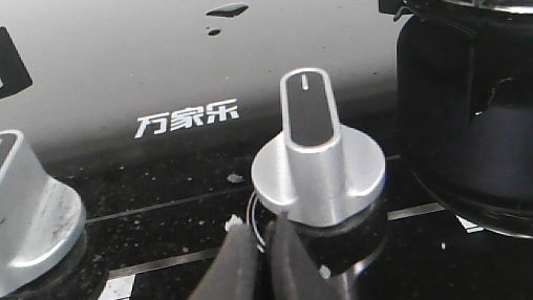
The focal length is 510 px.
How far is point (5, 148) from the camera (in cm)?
15.8
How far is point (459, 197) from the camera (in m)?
0.162
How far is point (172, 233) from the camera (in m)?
0.171
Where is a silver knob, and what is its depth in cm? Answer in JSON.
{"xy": [315, 161], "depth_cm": 13.7}
